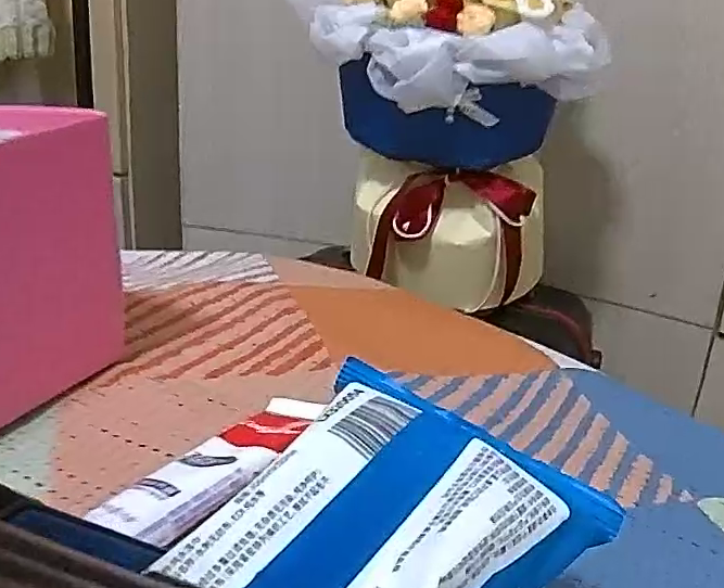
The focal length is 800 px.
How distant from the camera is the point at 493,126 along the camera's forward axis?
69.4 cm

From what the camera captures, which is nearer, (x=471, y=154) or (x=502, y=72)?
(x=502, y=72)

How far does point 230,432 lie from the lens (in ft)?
0.915

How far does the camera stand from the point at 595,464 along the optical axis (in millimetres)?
310

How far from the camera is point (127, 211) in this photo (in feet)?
4.179

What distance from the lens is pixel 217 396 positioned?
32.9 centimetres

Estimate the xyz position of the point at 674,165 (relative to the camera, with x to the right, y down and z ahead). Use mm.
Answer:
(353, -160, 866)

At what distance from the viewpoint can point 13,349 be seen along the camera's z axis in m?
0.288

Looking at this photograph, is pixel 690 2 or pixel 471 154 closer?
pixel 471 154

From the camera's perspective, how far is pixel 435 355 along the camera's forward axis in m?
0.400

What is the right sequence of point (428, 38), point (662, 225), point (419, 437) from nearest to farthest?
point (419, 437) < point (428, 38) < point (662, 225)

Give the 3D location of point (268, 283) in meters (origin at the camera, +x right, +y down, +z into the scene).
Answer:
(-0.054, -0.006, 0.471)

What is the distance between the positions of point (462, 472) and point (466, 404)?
7.38 inches

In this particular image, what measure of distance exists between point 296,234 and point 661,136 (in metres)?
0.475

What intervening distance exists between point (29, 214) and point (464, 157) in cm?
48.9

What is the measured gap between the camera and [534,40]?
64.5cm

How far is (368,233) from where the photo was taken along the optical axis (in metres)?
0.787

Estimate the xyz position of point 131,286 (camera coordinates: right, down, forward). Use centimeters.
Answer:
(-12.6, -0.6, 43.8)

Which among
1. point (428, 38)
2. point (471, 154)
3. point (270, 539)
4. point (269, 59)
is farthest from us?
point (269, 59)

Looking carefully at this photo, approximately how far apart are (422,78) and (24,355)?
0.446 m

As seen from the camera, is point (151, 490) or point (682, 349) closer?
point (151, 490)

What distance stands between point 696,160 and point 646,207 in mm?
84

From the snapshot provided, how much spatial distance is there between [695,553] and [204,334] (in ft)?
0.803
